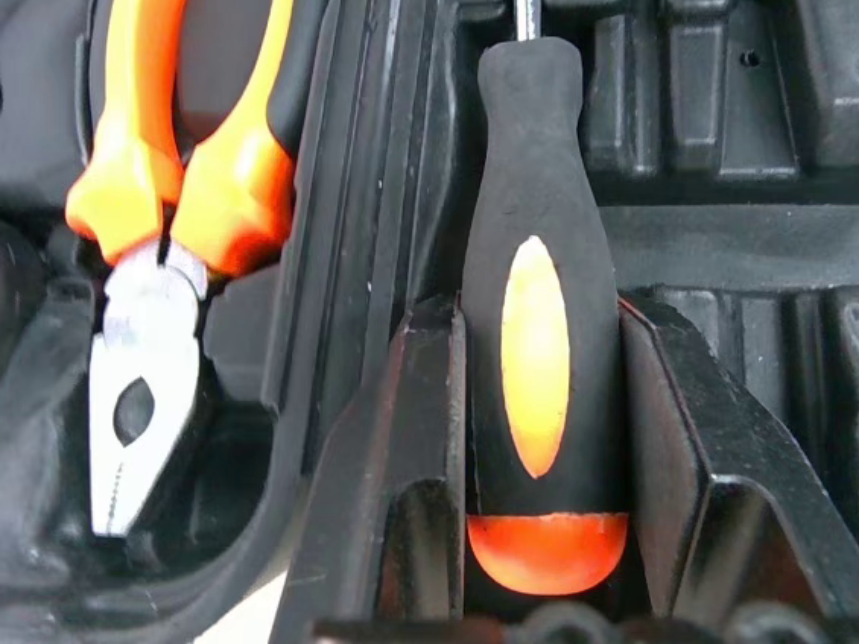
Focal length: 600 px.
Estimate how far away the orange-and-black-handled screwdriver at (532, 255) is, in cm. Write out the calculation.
Physical size: about 2.0 cm
Endpoints: (466, 257), (609, 253)
Apparent size = sqrt((609 - 466)^2 + (257 - 253)^2) = 143 px
Distance from the camera = focal length * physical size / apparent size = 600 * 2.0 / 143 = 8.4 cm
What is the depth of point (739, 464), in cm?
5.7
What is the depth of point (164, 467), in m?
0.099
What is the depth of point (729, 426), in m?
0.061
